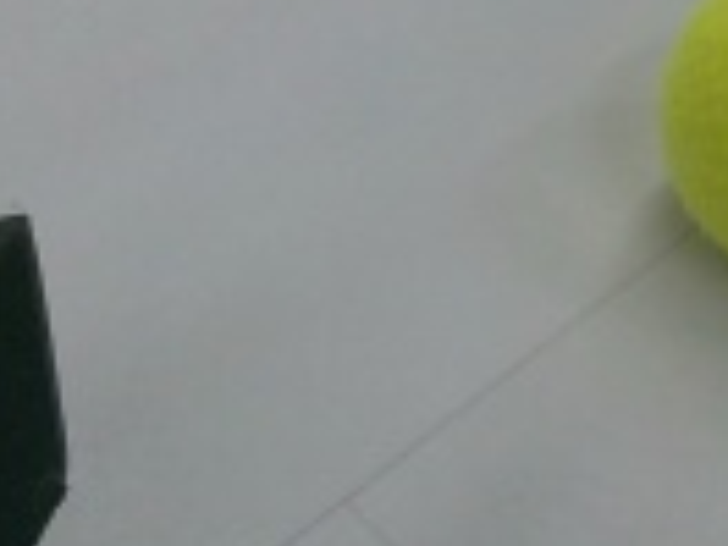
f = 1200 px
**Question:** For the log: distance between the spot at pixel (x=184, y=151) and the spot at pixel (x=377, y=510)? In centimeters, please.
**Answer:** 10.0

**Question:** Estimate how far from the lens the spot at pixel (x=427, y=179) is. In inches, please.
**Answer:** 10.4

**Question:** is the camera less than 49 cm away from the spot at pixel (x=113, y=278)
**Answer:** Yes.

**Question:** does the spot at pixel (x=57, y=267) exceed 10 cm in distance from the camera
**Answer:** Yes.

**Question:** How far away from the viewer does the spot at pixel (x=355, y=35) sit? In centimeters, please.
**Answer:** 29.6

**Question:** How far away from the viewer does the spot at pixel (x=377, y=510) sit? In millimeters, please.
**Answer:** 213

